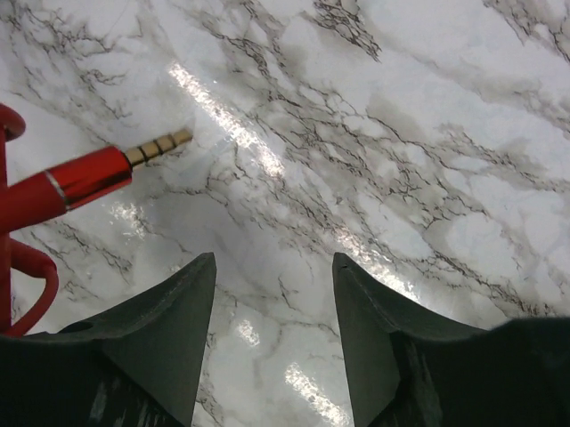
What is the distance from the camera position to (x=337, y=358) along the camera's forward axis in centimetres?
27.8

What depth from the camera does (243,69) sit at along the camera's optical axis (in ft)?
0.925

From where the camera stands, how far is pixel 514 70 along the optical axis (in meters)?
0.283

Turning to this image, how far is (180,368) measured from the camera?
10.1 centimetres

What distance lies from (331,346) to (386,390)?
21.7cm

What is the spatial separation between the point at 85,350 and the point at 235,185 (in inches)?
9.01

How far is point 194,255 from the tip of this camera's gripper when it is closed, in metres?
0.148

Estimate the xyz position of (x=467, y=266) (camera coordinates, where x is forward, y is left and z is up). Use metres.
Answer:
(0.280, -0.145, -0.041)

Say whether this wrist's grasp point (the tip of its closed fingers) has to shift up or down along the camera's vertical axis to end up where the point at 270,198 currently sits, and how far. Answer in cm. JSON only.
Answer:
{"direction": "up", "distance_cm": 3.3}

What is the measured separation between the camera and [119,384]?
2.59 inches

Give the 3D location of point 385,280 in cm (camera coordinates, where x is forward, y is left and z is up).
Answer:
(27.9, -7.8, -5.2)

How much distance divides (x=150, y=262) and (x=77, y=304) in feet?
0.224

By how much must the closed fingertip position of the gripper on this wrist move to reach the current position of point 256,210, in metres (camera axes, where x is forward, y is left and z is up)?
(0.131, 0.018, 0.024)

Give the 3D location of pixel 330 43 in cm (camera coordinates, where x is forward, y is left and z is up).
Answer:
(28.3, -3.5, 14.0)

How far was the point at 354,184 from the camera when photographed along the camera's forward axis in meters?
0.281

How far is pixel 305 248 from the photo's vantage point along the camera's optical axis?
0.917ft

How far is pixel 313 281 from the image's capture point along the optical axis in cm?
27.9

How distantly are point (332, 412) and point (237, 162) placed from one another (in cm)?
21.4

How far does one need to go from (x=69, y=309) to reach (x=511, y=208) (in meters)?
0.366

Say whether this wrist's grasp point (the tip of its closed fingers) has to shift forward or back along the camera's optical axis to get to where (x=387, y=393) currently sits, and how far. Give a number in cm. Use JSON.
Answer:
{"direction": "back", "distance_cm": 7.8}

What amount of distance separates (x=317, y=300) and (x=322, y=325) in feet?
0.067

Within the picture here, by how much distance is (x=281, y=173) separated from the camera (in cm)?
28.1
